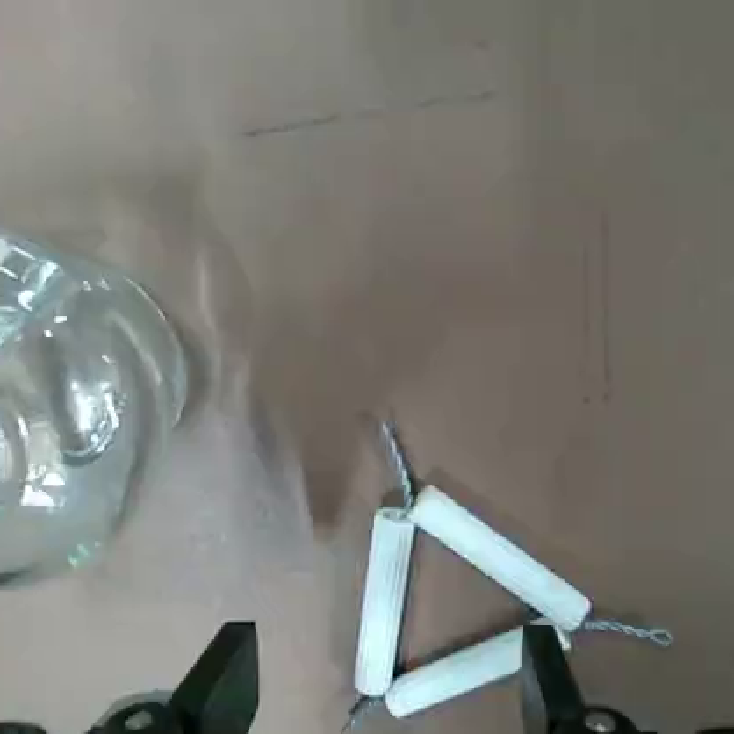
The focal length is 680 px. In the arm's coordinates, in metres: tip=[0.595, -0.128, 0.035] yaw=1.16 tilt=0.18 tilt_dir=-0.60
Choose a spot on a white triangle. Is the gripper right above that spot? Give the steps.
White triangle: at (497, 559)
Spot straight below the gripper: (404, 578)
Gap right in the image ≈ 0.025 m
Gap up in the image ≈ 0.007 m
Image right, in the arm's axes = (cos(yaw), sin(yaw)) = (cos(1.16), sin(1.16)) = (0.399, 0.917)
Image up, in the arm's axes = (-sin(yaw), cos(yaw)) = (-0.917, 0.399)
Move = gap right × image right + gap up × image up = 0.025 × (0.399, 0.917) + 0.007 × (-0.917, 0.399) = (0.004, 0.026) m
New position = tip + move = (0.595, -0.128) + (0.004, 0.026) = (0.599, -0.102) m
Length of the move = √(0.004² + 0.026²) = 0.026 m
Lined up (within 0.02 m)? 0.026 ≥ 0.02, so no
